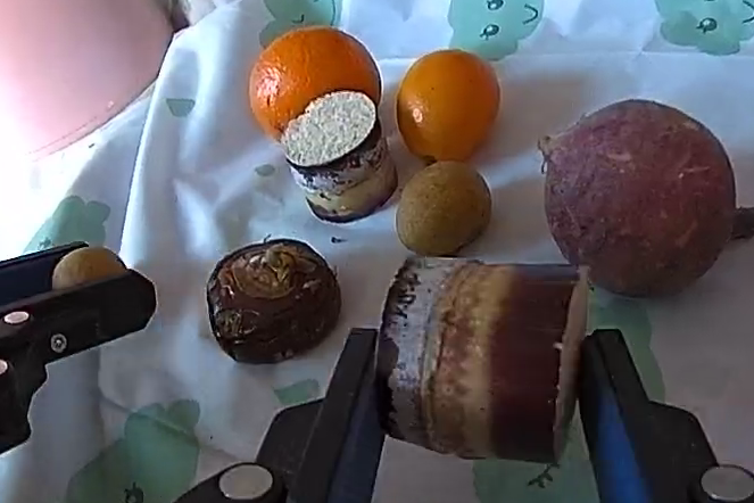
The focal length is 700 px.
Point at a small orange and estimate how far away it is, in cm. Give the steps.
Pixel: (448, 101)
Opposite edges: (396, 105), (498, 105)
Size in pixels = 498 − 396 = 102 px
True size ≈ 3.4 cm
Depth = focal length × true size ÷ size in pixels = 700 × 3.4 ÷ 102 = 23.3 cm
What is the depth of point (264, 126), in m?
0.25
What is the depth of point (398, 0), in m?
0.32
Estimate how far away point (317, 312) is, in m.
0.18
